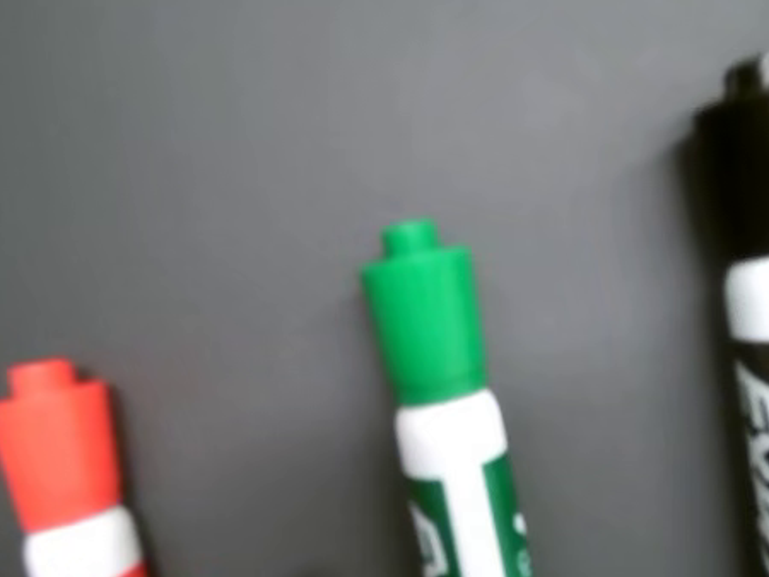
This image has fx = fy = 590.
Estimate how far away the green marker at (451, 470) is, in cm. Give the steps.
True size ≈ 1.5 cm
Opposite edges: (407, 479), (506, 459)
Apparent size = √((506 − 407)² + (479 − 459)²) = 101 px
Distance = focal length × true size / apparent size = 590 × 1.5 / 101 = 8.8 cm
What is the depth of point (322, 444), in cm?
11.4
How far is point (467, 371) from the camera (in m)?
0.09
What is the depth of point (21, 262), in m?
0.12
